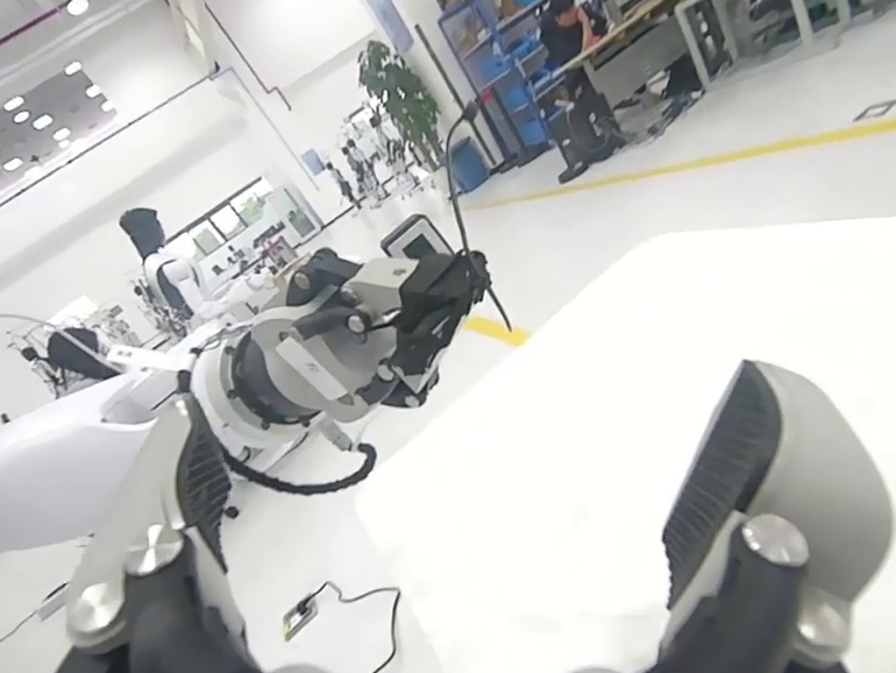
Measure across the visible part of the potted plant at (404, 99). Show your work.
True size: about 116.3 cm
Edges: (364, 49), (440, 144)
Apparent size = sqrt((440 - 364)^2 + (144 - 49)^2) = 122 px
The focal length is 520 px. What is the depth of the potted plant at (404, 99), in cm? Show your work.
Distance = focal length * true size / apparent size = 520 * 116.3 / 122 = 495.7 cm
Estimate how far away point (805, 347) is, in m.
0.441
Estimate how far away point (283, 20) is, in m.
5.828
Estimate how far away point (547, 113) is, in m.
4.024
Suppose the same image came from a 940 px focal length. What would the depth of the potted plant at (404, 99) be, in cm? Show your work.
Distance = focal length * true size / apparent size = 940 * 116.3 / 122 = 896.1 cm
